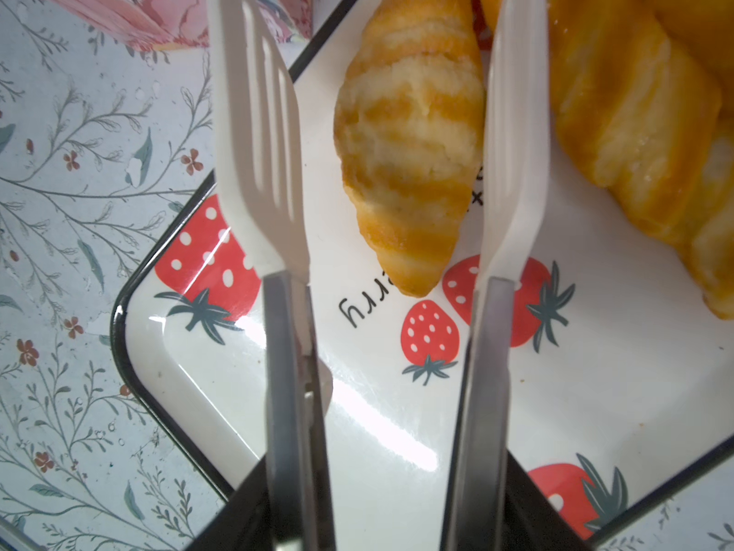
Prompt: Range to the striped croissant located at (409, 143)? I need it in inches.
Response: Maybe 4.5 in.

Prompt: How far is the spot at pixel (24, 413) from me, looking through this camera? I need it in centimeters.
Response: About 24.7 cm from the camera.

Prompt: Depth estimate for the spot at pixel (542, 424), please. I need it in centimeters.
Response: Depth: 16.0 cm.

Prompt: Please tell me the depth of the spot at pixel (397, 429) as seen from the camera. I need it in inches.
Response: I'd say 7.1 in.

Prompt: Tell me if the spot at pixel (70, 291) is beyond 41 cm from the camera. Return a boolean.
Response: false

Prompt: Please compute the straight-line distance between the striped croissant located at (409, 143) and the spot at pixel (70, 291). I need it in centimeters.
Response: They're about 25.0 cm apart.

